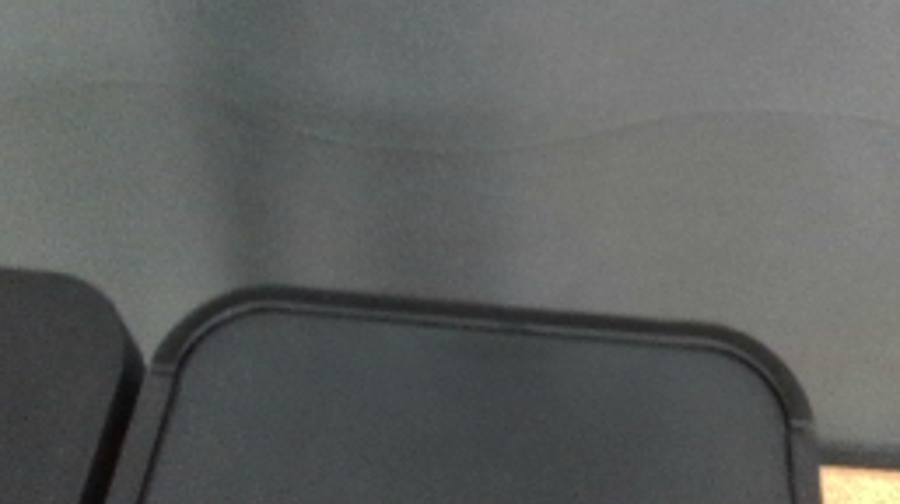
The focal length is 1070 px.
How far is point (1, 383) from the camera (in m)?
0.187
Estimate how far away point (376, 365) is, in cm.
19.4
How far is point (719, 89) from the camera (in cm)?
36.5
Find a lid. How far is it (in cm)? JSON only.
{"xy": [313, 425], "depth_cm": 18.7}
